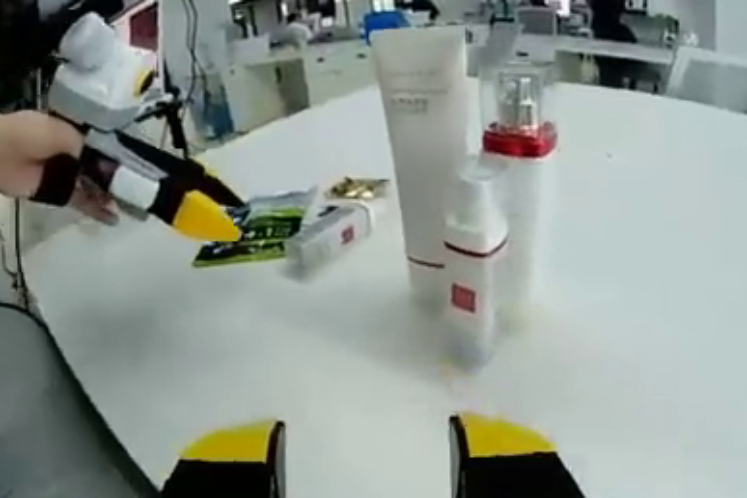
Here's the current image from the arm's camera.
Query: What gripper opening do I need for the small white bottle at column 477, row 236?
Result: 2.7cm.
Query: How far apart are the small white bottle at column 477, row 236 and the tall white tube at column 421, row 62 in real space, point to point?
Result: 10.6cm.
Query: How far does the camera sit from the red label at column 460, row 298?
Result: 21.5cm.
